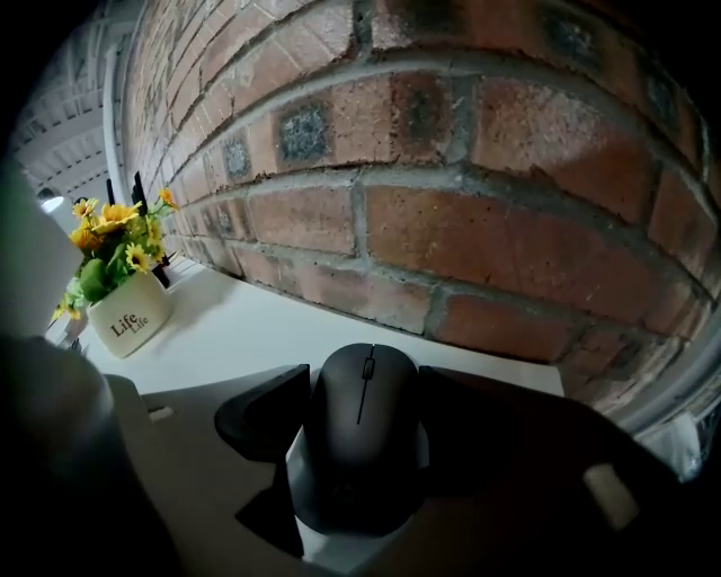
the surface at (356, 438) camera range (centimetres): 6.6
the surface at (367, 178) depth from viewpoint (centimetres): 8.4
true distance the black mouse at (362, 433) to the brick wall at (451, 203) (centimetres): 12.2
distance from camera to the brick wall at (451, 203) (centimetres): 7.4
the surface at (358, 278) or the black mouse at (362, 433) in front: black mouse at (362, 433)
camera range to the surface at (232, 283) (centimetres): 20.9
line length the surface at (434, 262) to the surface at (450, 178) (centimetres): 4.7
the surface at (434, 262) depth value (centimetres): 9.6
